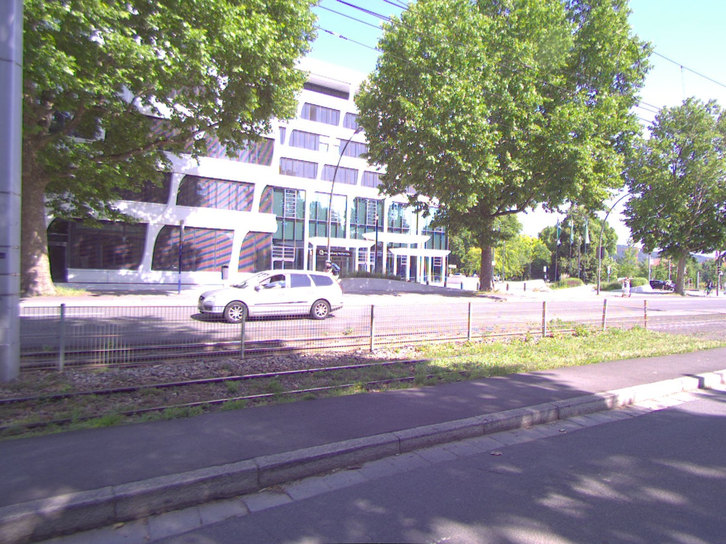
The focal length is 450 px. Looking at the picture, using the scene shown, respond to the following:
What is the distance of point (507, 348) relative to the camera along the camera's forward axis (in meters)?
8.80

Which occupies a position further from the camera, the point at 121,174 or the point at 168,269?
the point at 168,269

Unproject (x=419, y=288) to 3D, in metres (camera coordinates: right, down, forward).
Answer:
(3.87, 1.11, 30.62)

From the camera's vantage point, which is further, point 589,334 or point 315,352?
point 589,334

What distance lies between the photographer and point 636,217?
42.4m

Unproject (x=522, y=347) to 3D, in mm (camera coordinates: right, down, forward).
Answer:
(3239, 1472, 8956)

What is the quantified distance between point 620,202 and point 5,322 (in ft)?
162

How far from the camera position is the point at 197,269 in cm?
3240

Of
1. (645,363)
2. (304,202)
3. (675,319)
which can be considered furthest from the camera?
(304,202)

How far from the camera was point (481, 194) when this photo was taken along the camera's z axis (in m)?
27.4

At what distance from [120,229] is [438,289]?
71.1ft

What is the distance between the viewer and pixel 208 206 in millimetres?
32744

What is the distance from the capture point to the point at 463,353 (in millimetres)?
8223

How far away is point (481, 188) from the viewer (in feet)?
86.7

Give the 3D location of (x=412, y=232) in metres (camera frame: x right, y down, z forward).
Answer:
(5.84, -4.45, 52.86)

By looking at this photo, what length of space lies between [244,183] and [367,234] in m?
21.5

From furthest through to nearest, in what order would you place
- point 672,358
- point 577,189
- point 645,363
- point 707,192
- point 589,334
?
1. point 707,192
2. point 577,189
3. point 589,334
4. point 672,358
5. point 645,363

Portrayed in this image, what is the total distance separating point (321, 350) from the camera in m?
8.15

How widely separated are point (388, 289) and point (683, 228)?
33525 mm

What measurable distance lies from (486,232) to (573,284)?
16241mm

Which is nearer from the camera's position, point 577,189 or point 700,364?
point 700,364

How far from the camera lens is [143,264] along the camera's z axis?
1207 inches

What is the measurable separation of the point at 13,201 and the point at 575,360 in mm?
8591
